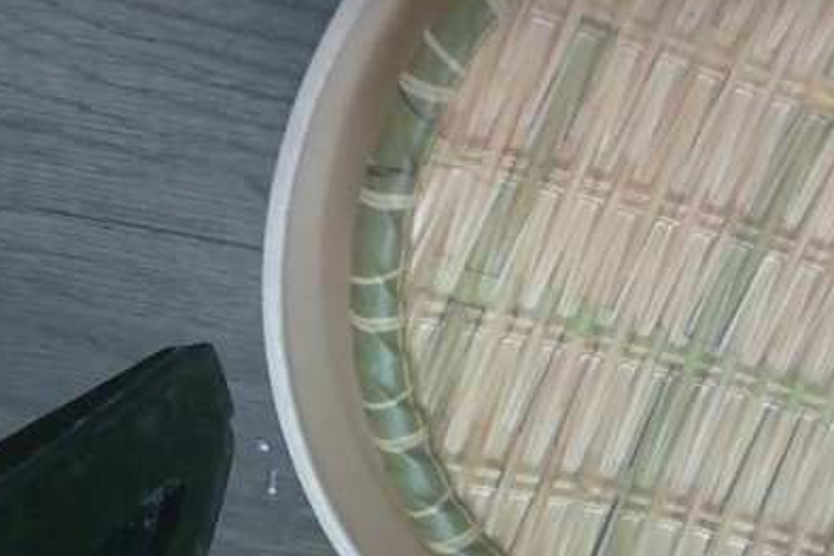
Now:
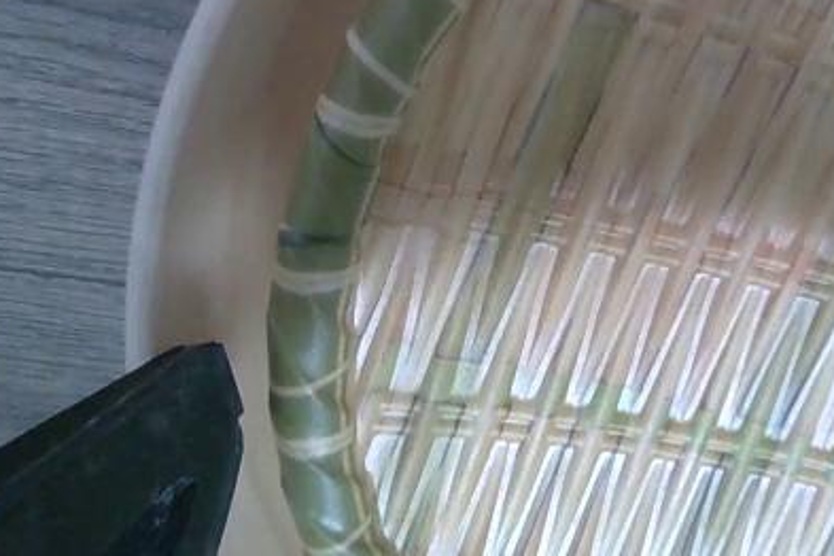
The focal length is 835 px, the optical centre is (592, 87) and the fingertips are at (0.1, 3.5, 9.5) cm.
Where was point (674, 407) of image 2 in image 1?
[637, 324]
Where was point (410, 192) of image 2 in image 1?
[457, 145]
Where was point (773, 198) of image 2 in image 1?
[712, 168]
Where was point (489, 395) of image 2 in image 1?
[502, 302]
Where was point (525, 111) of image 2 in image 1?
[538, 93]
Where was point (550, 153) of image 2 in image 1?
[554, 125]
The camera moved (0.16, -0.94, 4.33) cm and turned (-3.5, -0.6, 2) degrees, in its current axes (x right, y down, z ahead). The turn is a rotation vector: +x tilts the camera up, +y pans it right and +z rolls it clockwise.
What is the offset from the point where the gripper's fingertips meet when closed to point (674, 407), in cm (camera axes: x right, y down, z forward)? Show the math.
Match in image 1: (637, 324)
Lens distortion: small
Without the rotation = (637, 324) rotated by (3.5, 0.6, -2) degrees = (652, 268)
Parallax in y = 268 − 407 = -139 px
Pixels from centre = 268 − 87 = 181 px
Depth = (focal length × move down − pixels from centre × move ahead) ÷ parallax = (835 × (-0.94) − 181 × 4.33) ÷ (-139) = (-784.9 − 783.73) ÷ (-139) = -1568.63 ÷ (-139) = 11.3 cm
Right of the camera = (x − centre x) × depth ÷ focal length = (674 − 592) × 11.3 ÷ 835 = 1.1 cm
Down from the camera = (y − centre y) × depth ÷ focal length = (407 − 87) × 11.3 ÷ 835 = 4.3 cm
From the fingertips = (right, down, depth) − fingertips = (1.1, 4.3, 11.3) − (0.1, 3.5, 9.5) = (1.0, 0.8, 1.8) cm
Between the fingers? maybe
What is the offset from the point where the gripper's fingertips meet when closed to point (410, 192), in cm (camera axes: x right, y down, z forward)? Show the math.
Match in image 1: (457, 145)
Lens distortion: small
Without the rotation = (457, 145) rotated by (3.5, 0.6, -2) degrees = (467, 98)
Parallax in y = 98 − 192 = -94 px
Pixels from centre = 98 − 87 = 11 px
Depth = (focal length × move down − pixels from centre × move ahead) ÷ parallax = (835 × (-0.94) − 11 × 4.33) ÷ (-94) = (-784.9 − 47.63) ÷ (-94) = -832.53 ÷ (-94) = 8.9 cm
Right of the camera = (x − centre x) × depth ÷ focal length = (410 − 592) × 8.9 ÷ 835 = -1.9 cm
Down from the camera = (y − centre y) × depth ÷ focal length = (192 − 87) × 8.9 ÷ 835 = 1.1 cm
From the fingertips = (right, down, depth) − fingertips = (-1.9, 1.1, 8.9) − (0.1, 3.5, 9.5) = (-2.0, -2.4, -0.6) cm
Between the fingers? no
